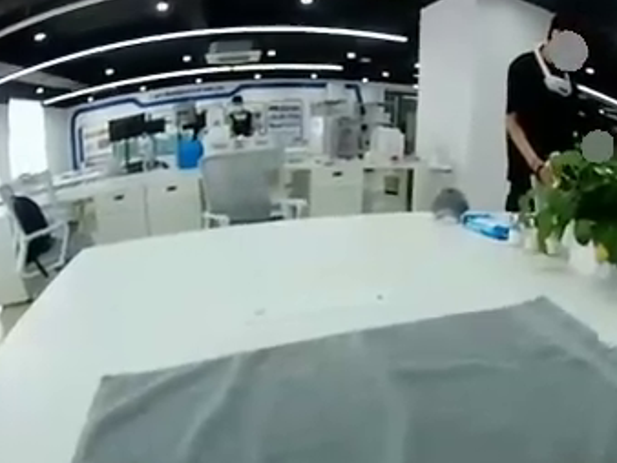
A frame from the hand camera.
Please tell me the depth of point x=292, y=102 as seen from the camera. Measure in centimeters.
~639 centimetres
i need the depth for point x=313, y=30
Measure in centimeters.
~508 centimetres
Is it the case that point x=526, y=350 lies farther from the camera than point x=179, y=28? Reply YES or NO.
NO
